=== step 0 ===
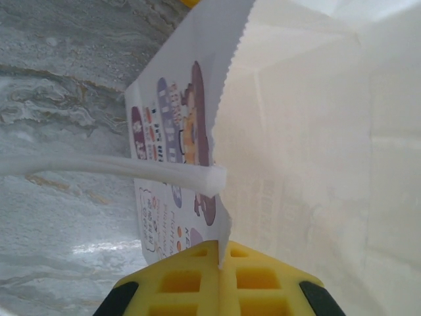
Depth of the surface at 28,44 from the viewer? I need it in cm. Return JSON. {"answer_cm": 29.2}
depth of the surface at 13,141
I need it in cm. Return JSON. {"answer_cm": 29.6}
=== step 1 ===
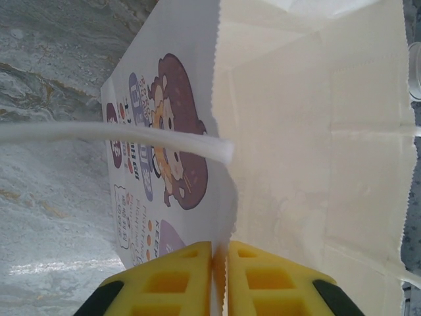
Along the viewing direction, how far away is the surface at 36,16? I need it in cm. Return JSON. {"answer_cm": 27.8}
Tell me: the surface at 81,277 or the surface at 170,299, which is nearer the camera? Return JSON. {"answer": "surface at 170,299"}
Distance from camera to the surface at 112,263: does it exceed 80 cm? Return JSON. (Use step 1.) {"answer": false}
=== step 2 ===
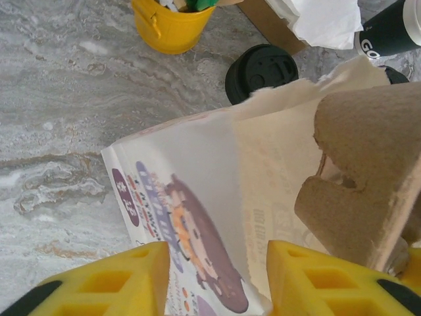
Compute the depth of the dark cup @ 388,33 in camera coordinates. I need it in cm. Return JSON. {"answer_cm": 37.3}
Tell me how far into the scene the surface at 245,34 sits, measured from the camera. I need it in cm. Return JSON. {"answer_cm": 38.2}
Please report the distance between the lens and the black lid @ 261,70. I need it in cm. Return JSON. {"answer_cm": 32.7}
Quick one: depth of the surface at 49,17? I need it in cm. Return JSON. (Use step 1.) {"answer_cm": 28.3}
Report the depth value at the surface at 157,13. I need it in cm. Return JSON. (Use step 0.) {"answer_cm": 33.6}
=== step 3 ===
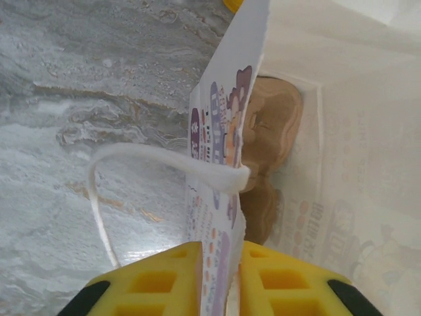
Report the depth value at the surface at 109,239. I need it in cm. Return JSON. {"answer_cm": 32.4}
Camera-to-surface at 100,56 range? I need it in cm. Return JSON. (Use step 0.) {"answer_cm": 31.8}
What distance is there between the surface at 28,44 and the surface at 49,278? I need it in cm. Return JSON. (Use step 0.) {"answer_cm": 28.3}
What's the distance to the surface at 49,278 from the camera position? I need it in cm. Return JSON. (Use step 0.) {"answer_cm": 31.9}
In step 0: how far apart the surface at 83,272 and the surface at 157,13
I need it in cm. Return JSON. {"answer_cm": 35.1}
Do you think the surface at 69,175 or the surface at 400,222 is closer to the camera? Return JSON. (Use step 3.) {"answer": "surface at 400,222"}
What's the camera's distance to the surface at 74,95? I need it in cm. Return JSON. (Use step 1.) {"answer_cm": 29.8}
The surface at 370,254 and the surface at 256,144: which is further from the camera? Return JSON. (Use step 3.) {"answer": "surface at 256,144"}
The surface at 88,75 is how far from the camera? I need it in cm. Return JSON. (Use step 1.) {"answer_cm": 30.3}
